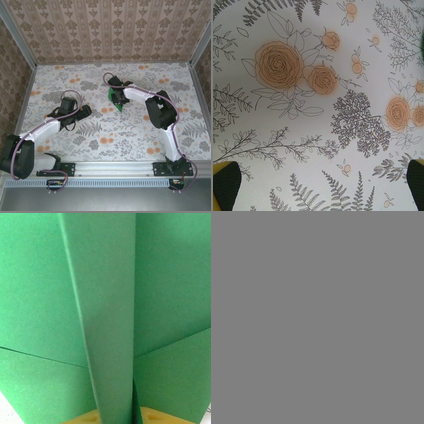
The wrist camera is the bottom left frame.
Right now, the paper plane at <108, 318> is 5.9 cm from the gripper tips.
